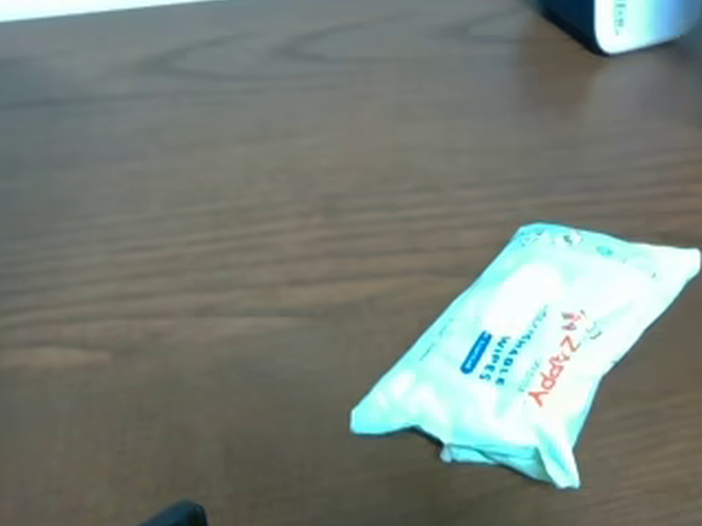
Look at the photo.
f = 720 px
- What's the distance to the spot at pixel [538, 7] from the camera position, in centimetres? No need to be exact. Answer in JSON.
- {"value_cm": 52}
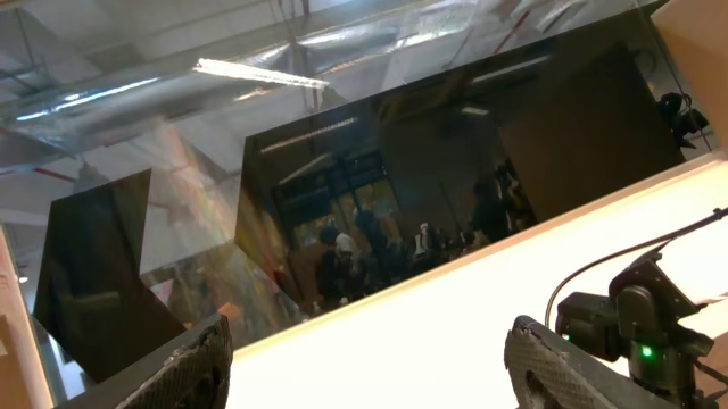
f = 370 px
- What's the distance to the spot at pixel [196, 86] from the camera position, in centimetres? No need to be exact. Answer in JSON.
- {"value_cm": 239}
